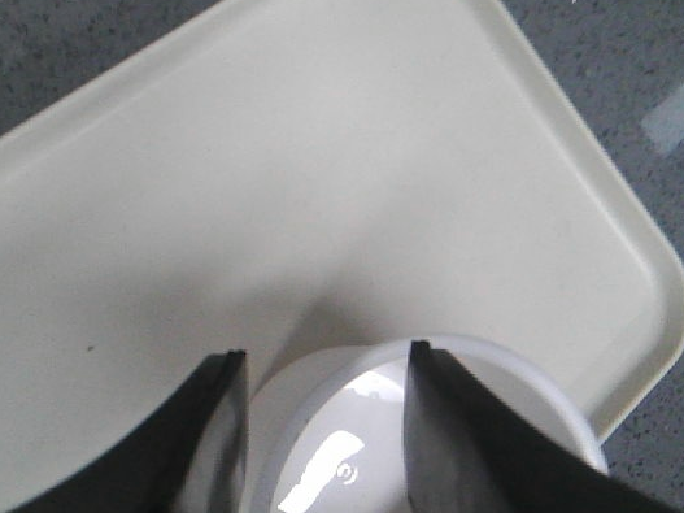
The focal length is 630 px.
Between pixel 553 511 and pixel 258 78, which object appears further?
pixel 258 78

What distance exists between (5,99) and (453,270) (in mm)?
176

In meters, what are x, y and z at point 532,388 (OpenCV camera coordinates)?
(0.050, 0.035, 0.169)

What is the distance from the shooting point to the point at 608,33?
30.0cm

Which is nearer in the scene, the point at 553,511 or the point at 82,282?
the point at 553,511

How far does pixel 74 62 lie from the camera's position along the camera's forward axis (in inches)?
8.89

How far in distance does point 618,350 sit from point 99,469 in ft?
0.81

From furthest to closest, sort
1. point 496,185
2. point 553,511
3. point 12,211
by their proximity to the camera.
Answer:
point 496,185, point 12,211, point 553,511

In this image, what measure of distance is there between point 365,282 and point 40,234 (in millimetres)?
116

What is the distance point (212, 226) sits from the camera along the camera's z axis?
231mm

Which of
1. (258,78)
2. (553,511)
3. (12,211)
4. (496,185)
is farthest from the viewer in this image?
(496,185)

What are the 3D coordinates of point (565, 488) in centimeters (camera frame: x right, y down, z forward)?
(2.5, 2.6, 7.3)

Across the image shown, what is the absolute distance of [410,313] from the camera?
25.0 centimetres

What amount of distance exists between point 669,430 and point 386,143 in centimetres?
17.3

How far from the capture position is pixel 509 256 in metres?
0.27

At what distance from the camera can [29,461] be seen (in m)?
0.21

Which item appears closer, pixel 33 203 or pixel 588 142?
pixel 33 203

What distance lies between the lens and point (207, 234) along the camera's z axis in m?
0.23

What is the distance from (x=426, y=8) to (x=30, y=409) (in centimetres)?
21.4

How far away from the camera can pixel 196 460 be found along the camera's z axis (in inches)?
3.26

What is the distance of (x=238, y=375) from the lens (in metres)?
0.11

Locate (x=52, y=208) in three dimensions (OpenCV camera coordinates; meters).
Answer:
(-0.099, -0.016, 0.216)
